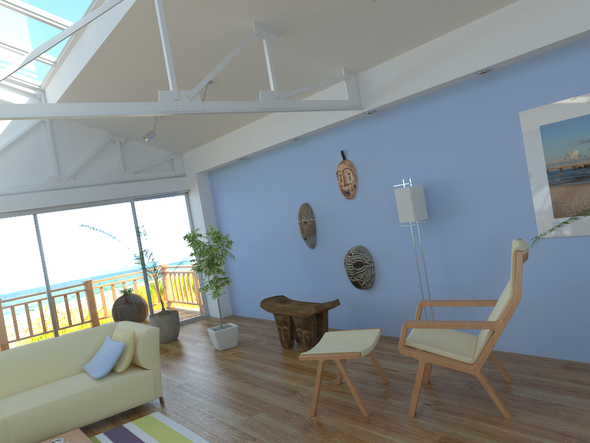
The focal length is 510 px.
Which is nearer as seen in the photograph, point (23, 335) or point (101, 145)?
point (23, 335)

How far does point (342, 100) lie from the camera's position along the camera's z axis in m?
4.58

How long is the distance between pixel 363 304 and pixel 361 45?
2.61 m

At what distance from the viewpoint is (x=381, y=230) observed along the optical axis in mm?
5041

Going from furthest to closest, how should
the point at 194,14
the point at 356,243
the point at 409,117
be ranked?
the point at 356,243, the point at 409,117, the point at 194,14

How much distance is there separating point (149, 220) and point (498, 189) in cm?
521

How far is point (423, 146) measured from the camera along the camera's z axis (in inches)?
176

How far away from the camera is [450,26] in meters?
3.81

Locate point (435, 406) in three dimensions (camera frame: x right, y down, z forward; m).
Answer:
(0.92, 1.21, 3.34)

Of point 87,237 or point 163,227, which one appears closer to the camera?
point 87,237

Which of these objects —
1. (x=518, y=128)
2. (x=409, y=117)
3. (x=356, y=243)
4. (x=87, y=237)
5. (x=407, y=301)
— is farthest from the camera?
(x=87, y=237)

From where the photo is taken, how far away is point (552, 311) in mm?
3777

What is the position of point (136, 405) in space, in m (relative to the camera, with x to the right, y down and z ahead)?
(-1.28, 1.48, 4.12)

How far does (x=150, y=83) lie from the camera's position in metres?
5.49

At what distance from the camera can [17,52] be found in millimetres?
5782

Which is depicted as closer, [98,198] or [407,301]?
[407,301]

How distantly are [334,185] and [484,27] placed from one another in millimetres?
2291

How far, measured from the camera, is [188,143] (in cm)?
733

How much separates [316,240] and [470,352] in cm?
279

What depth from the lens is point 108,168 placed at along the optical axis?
727 cm

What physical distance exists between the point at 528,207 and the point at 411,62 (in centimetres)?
149

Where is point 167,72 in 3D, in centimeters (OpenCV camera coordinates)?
(-90, -106, 364)

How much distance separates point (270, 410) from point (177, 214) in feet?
15.3
